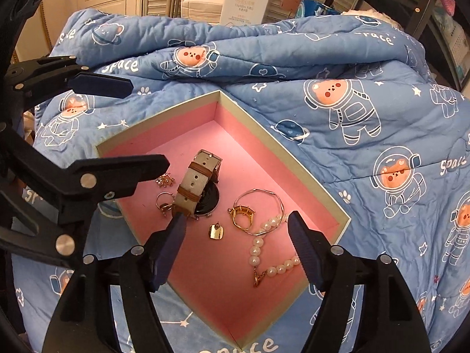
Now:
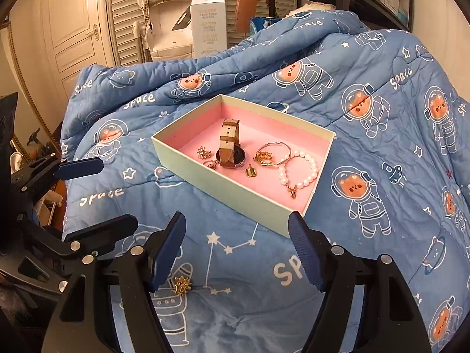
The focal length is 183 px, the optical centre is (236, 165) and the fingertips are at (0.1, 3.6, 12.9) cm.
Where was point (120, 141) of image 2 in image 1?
[80, 121]
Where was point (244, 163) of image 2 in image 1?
[213, 213]
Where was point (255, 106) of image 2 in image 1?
[259, 130]
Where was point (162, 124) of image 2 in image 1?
[133, 110]
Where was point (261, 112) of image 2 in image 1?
[264, 140]
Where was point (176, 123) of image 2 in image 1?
[139, 127]
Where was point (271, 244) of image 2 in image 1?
[204, 331]
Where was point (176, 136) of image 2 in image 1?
[134, 144]
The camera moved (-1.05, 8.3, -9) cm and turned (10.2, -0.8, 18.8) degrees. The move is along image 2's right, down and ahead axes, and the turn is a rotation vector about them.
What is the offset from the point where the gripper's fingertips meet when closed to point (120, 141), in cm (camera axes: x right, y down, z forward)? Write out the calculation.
Match in image 1: (80, 121)
Lens distortion: too large to triangulate
Depth ≈ 26.8 cm
Right of the camera ≈ -19.9 cm
Down from the camera ≈ -4.1 cm
Offset = (right, down, depth) - fingertips = (-19.9, -4.1, 26.8) - (0.1, 3.6, 12.9) = (-20.0, -7.7, 13.9) cm
Between the fingers? no
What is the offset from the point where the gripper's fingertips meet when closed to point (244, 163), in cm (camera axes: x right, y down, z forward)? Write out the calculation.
Match in image 1: (213, 213)
Lens distortion: small
With the camera's turn undone = (213, 213) rotated by (-10.2, 0.8, -18.8) degrees = (237, 254)
Disparity in y = 254 - 163 = 91 px
Pixels from centre = 254 - 165 = 89 px
Depth = (focal length · move down - pixels from centre · move ahead) / disparity = (183 · 8.3 - 89 · (-9)) / 91 = (1518.9 - (-801)) / 91 = 2319.9 / 91 = 25.5 cm
Right of the camera = (x - centre x) · depth / focal length = (244 - 236) · 25.5 / 183 = 1.1 cm
Down from the camera = (y - centre y) · depth / focal length = (163 - 165) · 25.5 / 183 = -0.3 cm
Offset = (right, down, depth) - fingertips = (1.1, -0.3, 25.5) - (0.1, 3.6, 12.9) = (1.0, -3.9, 12.6) cm
Between the fingers? no
